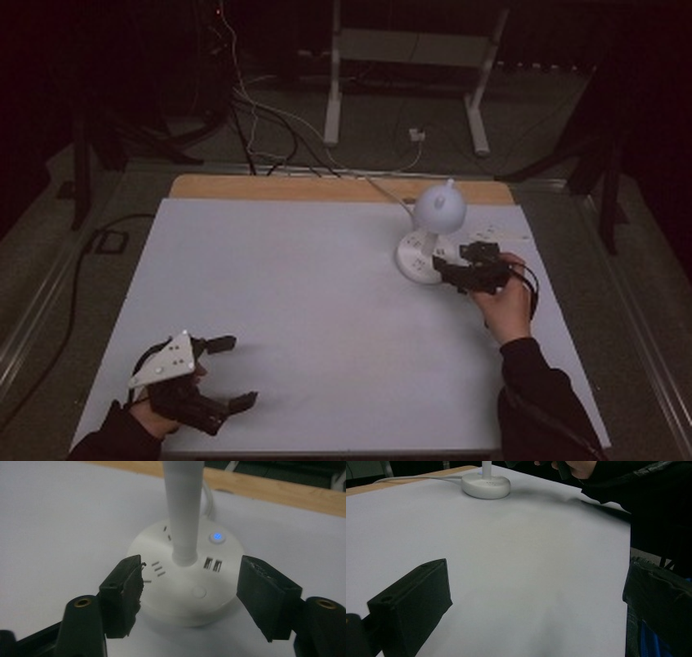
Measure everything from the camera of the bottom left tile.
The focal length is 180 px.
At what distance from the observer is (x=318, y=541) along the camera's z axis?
0.213 metres

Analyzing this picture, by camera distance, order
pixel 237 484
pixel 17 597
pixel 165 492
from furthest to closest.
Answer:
pixel 237 484 > pixel 165 492 > pixel 17 597

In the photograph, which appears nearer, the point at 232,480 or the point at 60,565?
the point at 60,565

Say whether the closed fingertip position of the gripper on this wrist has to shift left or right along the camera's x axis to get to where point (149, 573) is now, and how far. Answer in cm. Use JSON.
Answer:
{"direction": "left", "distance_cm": 2.9}

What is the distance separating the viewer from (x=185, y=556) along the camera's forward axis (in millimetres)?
154

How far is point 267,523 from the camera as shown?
23.3cm

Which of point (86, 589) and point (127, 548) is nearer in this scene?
point (86, 589)

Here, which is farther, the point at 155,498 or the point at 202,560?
the point at 155,498

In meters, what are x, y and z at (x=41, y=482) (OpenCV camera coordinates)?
(-0.229, -0.137, 0.309)

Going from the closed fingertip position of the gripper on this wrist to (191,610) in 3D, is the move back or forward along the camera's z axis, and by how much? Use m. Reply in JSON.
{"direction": "forward", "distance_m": 0.026}

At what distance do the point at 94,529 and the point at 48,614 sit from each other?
116 millimetres

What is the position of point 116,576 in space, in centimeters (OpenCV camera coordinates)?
(-2.5, 0.8, 7.9)

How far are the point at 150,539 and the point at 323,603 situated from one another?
0.478 ft

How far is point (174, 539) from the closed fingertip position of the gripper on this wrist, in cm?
4.0

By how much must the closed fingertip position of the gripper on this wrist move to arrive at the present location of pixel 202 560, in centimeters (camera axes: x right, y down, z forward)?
(1.9, -0.8, 5.2)

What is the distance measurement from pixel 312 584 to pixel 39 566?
302mm

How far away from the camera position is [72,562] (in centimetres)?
20.7

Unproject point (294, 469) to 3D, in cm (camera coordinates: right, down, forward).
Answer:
(103.2, -76.1, 148.7)

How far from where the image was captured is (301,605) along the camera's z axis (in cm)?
6.8

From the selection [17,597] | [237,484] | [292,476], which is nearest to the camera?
[17,597]

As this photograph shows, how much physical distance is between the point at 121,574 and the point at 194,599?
0.079m

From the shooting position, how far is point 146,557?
0.170 m

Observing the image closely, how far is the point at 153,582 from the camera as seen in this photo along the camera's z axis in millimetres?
154

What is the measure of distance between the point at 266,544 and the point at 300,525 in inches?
2.42

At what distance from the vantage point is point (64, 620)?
6.0 centimetres

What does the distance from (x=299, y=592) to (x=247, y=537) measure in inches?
6.47

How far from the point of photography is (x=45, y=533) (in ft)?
0.773
